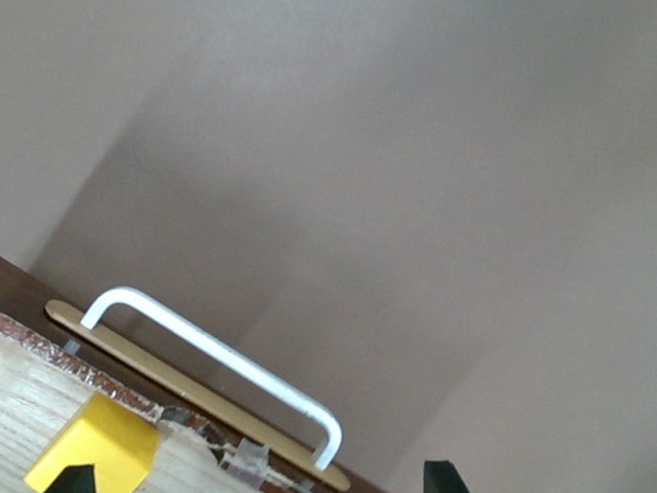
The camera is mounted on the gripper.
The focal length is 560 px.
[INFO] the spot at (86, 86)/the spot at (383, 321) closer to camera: spot at (86, 86)
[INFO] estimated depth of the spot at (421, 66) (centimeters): 44.6
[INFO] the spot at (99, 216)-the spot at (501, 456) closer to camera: spot at (99, 216)
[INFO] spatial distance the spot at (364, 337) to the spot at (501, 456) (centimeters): 17.7
